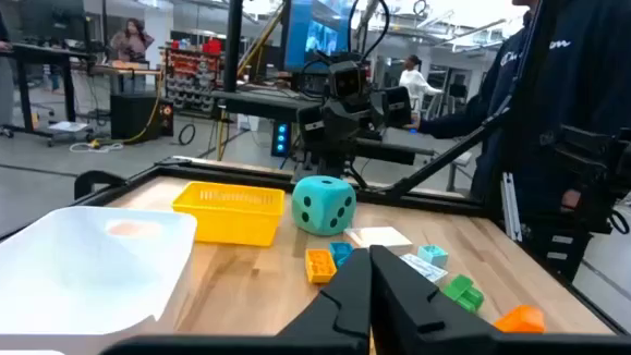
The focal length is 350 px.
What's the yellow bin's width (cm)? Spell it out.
Fourteen centimetres
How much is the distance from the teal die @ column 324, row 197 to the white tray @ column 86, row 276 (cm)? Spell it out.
Thirty-two centimetres
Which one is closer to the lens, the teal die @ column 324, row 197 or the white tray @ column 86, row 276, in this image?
The white tray
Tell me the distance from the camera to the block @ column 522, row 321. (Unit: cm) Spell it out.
Thirty-two centimetres
